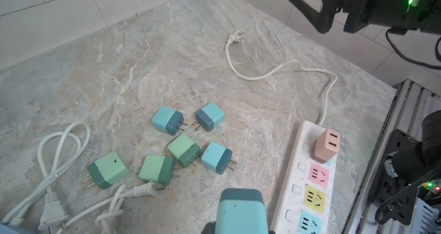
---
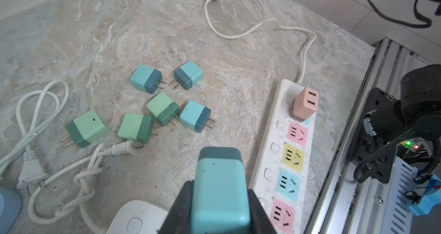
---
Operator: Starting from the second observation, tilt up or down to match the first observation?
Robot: up
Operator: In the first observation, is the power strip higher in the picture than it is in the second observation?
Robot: no
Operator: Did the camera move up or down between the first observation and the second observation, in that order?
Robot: down
